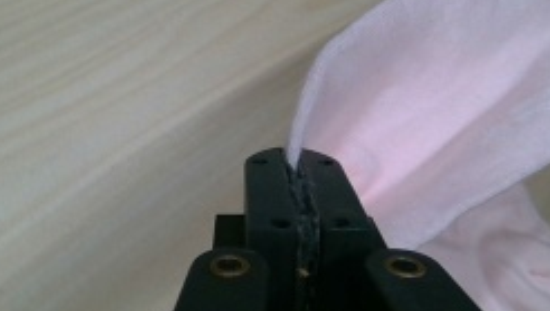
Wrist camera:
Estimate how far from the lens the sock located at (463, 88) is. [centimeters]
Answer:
About 15.9 cm
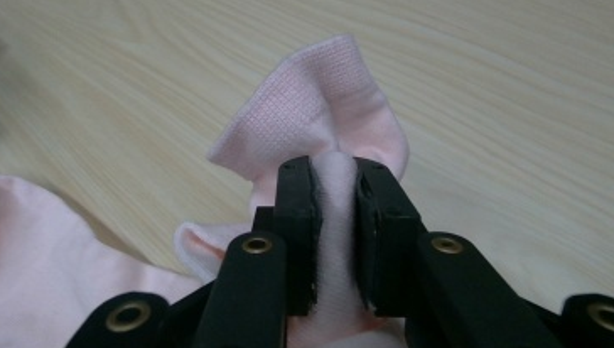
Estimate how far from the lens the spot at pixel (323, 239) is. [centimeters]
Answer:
About 9.2 cm
